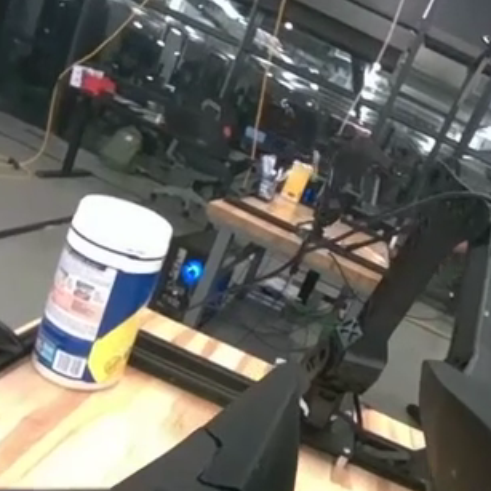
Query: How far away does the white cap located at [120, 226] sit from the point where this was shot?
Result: The depth is 0.571 m.
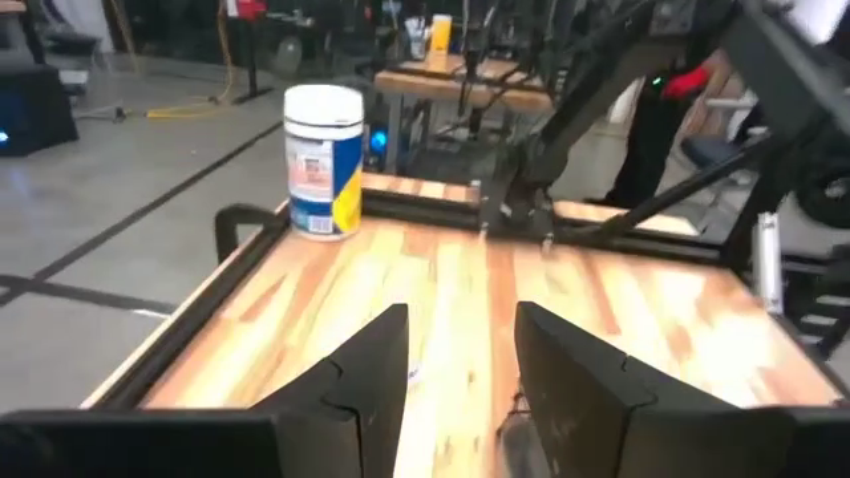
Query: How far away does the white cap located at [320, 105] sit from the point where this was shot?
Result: The depth is 0.571 m.
